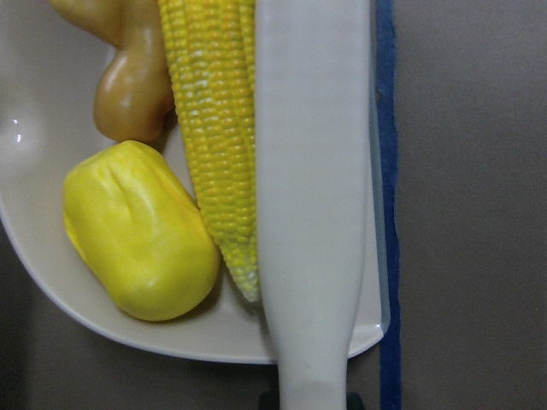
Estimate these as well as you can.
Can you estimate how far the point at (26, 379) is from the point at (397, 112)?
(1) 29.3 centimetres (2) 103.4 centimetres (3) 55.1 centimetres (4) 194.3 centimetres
(1) 29.3 centimetres
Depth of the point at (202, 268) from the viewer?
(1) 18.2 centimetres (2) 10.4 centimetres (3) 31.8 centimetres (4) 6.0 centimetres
(1) 18.2 centimetres
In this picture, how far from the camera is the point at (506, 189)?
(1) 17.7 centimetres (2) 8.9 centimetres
(1) 17.7 centimetres
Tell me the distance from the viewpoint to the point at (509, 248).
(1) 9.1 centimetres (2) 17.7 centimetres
(2) 17.7 centimetres
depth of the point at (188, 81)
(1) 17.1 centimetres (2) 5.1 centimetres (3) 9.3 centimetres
(1) 17.1 centimetres
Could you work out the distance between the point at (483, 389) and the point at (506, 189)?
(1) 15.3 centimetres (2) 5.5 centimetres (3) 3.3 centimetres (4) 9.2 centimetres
(4) 9.2 centimetres
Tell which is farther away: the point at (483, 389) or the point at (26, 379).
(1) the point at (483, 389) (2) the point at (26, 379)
(2) the point at (26, 379)
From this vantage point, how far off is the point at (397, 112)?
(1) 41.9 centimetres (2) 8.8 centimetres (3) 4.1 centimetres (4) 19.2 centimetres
(4) 19.2 centimetres
